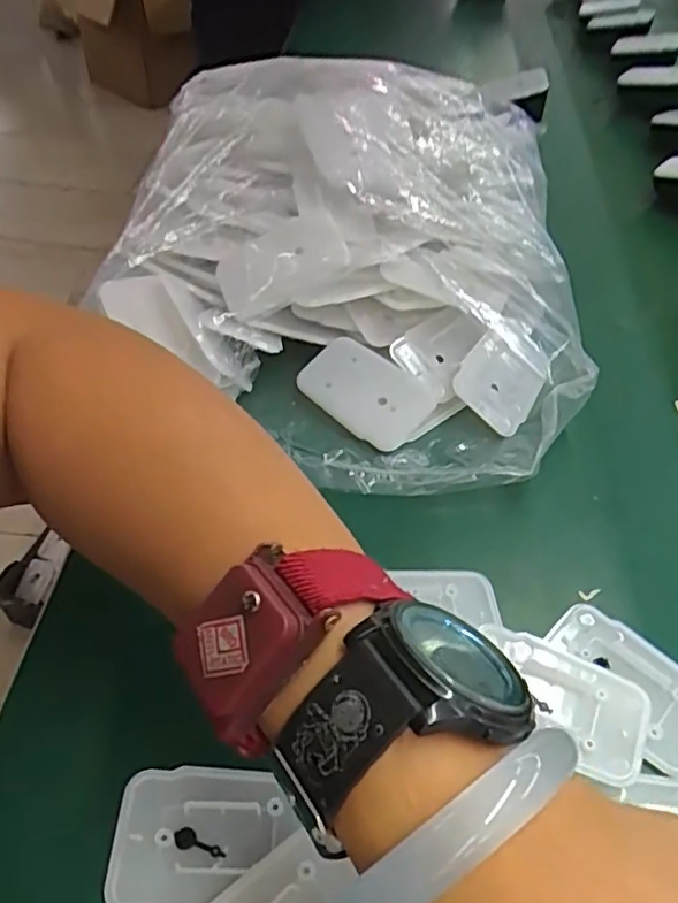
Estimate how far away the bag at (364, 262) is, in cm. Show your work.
Opposite edges: (83, 302), (575, 302)
Actual size ~ 29.0 cm
Size in the image = 575 - 83 = 492 px
Focal length ~ 670 px
Depth = focal length * actual size / size in the image = 670 * 29.0 / 492 = 39.5 cm
